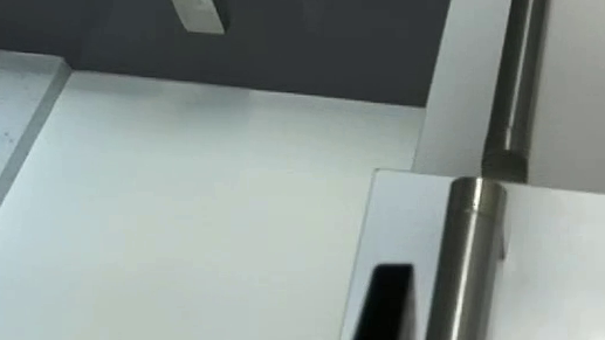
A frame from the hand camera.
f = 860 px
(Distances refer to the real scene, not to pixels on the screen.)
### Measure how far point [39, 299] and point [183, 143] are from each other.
Somewhere around 166 millimetres.

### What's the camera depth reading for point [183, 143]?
Estimated at 760 millimetres.

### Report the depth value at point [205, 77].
I'd say 781 millimetres.

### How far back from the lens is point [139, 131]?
Close to 773 millimetres.

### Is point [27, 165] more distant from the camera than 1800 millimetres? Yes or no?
No

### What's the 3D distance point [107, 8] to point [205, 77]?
Somewhere around 96 millimetres.

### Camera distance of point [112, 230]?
I'd say 721 millimetres.

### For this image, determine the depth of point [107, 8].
Roughly 737 millimetres.

